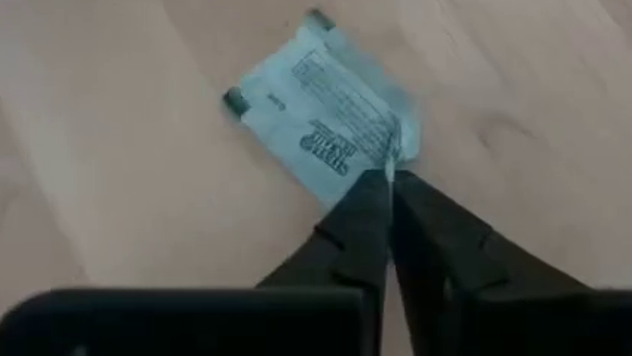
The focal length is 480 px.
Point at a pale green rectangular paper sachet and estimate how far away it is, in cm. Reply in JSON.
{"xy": [317, 102], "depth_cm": 11.8}
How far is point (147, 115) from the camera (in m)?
0.119
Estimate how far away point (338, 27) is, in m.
0.123
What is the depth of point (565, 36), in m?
0.122
